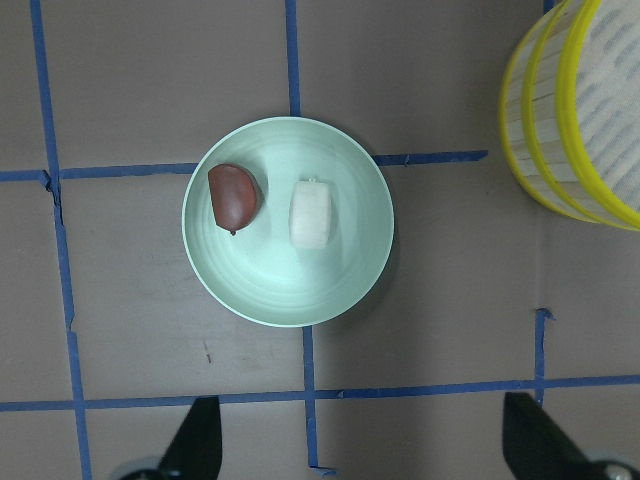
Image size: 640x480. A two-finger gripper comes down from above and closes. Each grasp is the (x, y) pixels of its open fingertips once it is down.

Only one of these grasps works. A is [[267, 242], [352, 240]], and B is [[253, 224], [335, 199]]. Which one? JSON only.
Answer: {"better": "A", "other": "blocked"}

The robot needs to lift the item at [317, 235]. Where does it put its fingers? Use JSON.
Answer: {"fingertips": [[279, 211], [340, 212]]}

